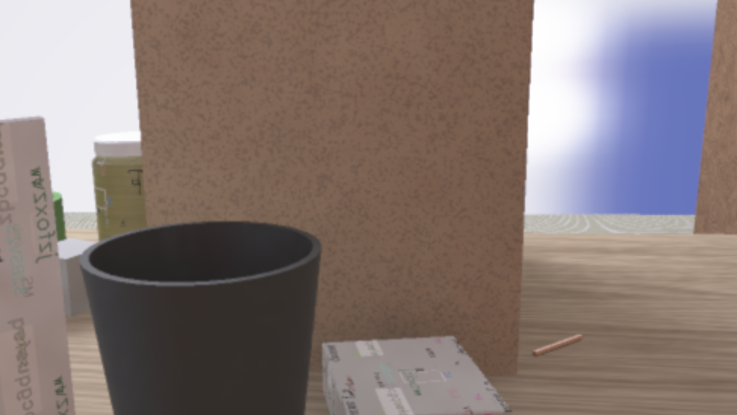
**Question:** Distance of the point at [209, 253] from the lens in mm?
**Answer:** 307

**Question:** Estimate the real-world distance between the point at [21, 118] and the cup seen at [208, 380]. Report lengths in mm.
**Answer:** 98

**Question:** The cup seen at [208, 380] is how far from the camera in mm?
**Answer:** 238

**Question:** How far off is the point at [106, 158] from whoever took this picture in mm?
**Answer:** 654

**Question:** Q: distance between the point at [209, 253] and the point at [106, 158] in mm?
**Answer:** 389

